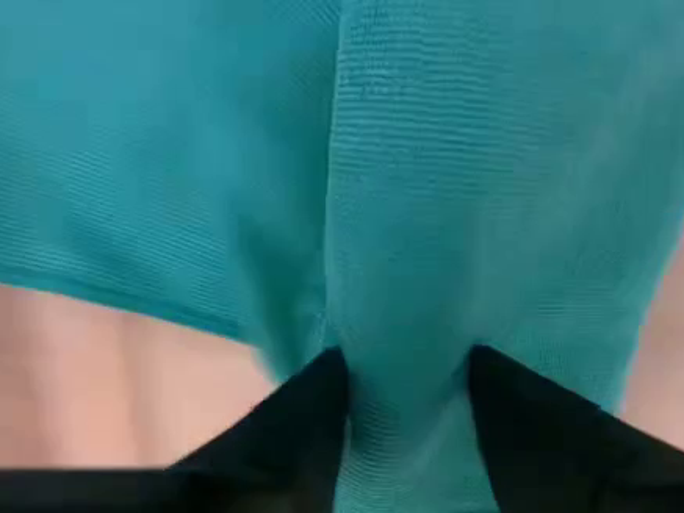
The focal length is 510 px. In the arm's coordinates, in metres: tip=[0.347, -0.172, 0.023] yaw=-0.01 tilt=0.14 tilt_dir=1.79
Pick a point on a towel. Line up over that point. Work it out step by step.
Towel: at (401, 352)
Going straight down, the gripper lands at: (414, 374)
Offset right in the image ≈ -0.003 m
Offset up in the image ≈ 0.007 m
Image right, in the arm's axes = (cos(yaw), sin(yaw)) = (cos(-0.01), sin(-0.01)) = (1.000, -0.010)
Image up, in the arm's axes = (-sin(yaw), cos(yaw)) = (0.010, 1.000)
Move = offset right * image right + offset up * image up = -0.003 * (1.000, -0.010) + 0.007 * (0.010, 1.000) = (-0.003, 0.007) m
Goal = tip + move = (0.347, -0.172) + (-0.003, 0.007) = (0.344, -0.165) m
Length of the move = sqrt((-0.003)^2 + 0.007^2) = 0.008 m
Lined up before the move (within 0.02 m)? 0.008 < 0.02, so yes
